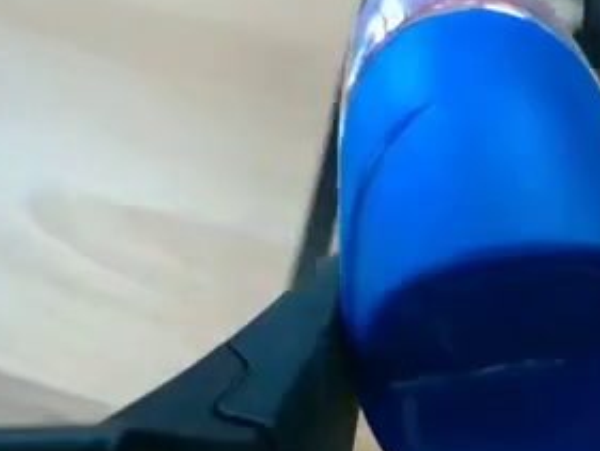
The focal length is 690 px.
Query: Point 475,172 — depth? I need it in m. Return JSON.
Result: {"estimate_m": 0.080}
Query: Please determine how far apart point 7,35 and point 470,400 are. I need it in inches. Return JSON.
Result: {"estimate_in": 11.9}
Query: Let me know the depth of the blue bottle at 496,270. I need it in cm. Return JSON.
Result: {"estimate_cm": 7.4}
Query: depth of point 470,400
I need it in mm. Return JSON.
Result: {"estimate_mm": 84}
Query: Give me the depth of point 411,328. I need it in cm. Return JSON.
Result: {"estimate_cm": 8.0}
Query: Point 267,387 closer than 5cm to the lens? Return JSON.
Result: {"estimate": false}
